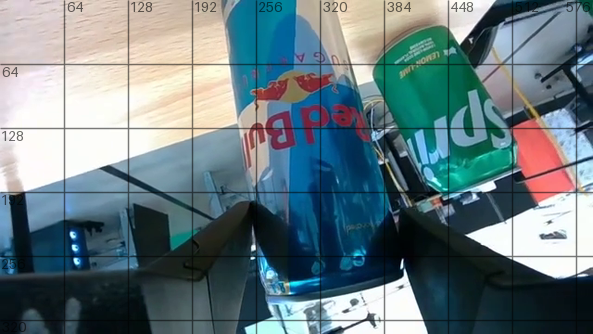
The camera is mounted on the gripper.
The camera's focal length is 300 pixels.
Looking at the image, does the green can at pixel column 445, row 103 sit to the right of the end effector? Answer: Yes.
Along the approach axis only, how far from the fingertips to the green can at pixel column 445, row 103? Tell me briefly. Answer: About 10.8 cm.
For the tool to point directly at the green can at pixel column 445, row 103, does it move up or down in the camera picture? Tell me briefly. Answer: Shift up, then it points at the green can at pixel column 445, row 103.
